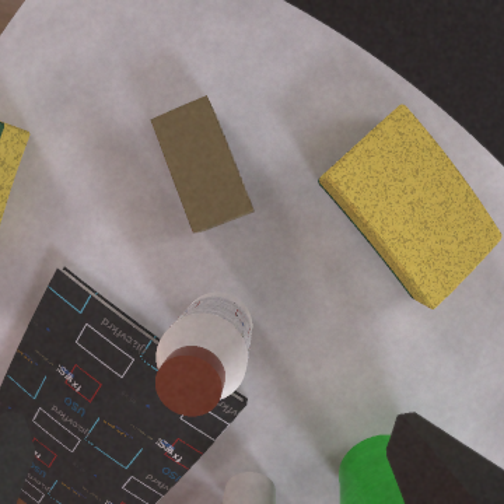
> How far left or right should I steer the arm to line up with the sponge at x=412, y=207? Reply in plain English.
Maybe 11.7 cm right.
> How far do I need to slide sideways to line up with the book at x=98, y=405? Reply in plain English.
8.5 cm left, more or less.
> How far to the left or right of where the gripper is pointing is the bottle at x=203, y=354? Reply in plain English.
About 0.3 cm left, I think.
